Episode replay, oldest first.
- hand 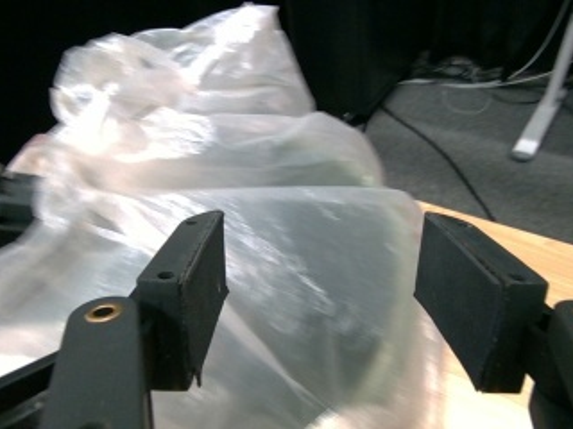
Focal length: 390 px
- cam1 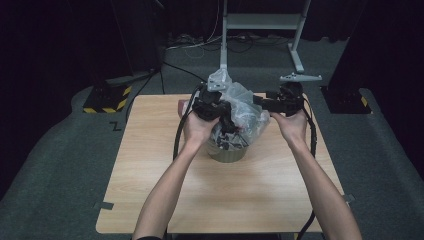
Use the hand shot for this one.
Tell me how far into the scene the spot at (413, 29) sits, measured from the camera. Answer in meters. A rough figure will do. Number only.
1.7
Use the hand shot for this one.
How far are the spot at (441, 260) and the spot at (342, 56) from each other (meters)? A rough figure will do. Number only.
1.5
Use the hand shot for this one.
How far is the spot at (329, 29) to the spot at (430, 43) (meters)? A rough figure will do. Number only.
0.7
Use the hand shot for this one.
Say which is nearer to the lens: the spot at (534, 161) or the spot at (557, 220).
spot at (557, 220)
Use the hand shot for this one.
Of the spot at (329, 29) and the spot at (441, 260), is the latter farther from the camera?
No.
